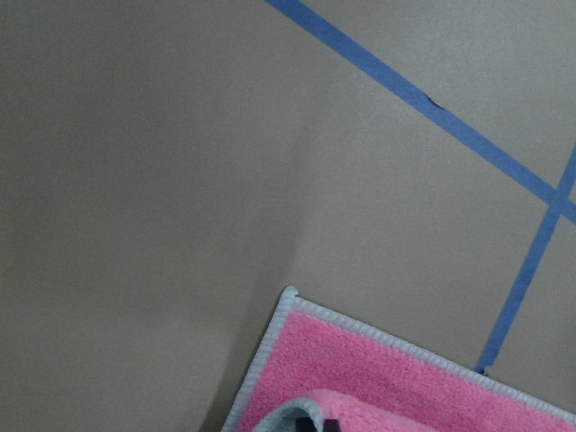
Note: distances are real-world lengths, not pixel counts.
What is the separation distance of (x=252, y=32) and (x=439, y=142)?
0.11 metres

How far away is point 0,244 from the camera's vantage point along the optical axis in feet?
0.56

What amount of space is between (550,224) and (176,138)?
8.26 inches

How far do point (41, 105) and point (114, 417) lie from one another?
136 millimetres

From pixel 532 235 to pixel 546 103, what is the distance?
7.5 centimetres

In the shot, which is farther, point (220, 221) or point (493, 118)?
point (493, 118)

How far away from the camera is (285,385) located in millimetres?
199

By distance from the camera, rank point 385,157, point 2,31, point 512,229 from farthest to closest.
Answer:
point 512,229
point 385,157
point 2,31

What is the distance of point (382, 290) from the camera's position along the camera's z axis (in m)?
0.21

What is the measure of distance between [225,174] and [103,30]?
7.9cm

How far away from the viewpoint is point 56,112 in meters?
0.17

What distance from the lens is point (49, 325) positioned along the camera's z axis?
0.17 m

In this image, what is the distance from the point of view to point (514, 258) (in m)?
0.23

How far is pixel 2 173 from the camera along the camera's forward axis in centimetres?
16.9

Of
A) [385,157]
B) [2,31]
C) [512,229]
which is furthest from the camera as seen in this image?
[512,229]

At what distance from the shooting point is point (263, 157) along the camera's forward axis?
19.6cm

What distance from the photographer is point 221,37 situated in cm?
19.0

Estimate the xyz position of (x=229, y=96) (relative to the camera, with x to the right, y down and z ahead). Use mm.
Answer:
(-27, -55, 191)

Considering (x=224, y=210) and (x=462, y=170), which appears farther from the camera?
(x=462, y=170)

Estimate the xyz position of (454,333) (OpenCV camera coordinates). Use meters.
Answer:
(0.089, 0.062, 0.223)

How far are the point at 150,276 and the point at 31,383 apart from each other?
64 millimetres

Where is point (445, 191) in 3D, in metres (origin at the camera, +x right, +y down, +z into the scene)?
(0.083, -0.014, 0.220)
